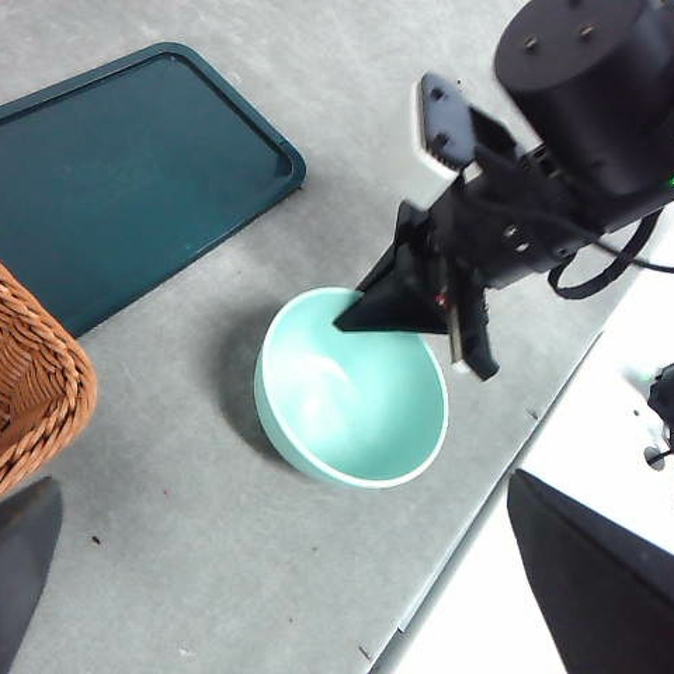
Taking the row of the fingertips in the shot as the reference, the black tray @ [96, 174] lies above it.
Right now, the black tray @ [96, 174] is 0.366 m from the gripper tips.
